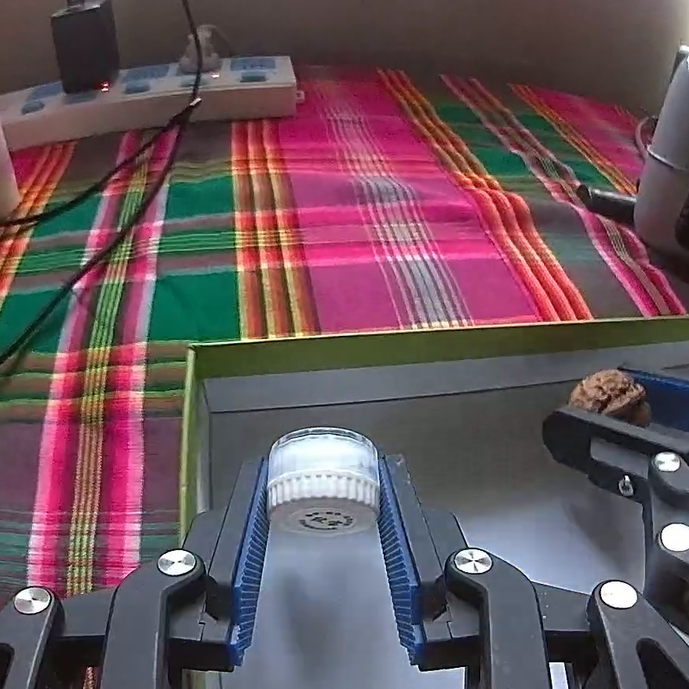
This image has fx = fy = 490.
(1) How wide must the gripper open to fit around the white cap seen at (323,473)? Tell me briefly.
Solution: To grasp the white cap seen at (323,473), the gripper must open about 25 mm.
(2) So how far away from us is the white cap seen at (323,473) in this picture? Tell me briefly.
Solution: In this image, the depth of the white cap seen at (323,473) is roughly 104 mm.
